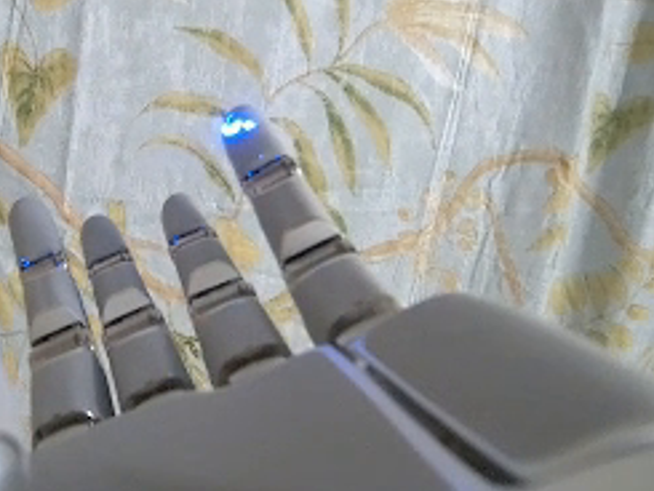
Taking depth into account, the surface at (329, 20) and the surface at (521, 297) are 10 inches apart.
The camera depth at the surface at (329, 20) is 16 inches.
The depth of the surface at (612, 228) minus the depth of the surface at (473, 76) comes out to 3 inches.
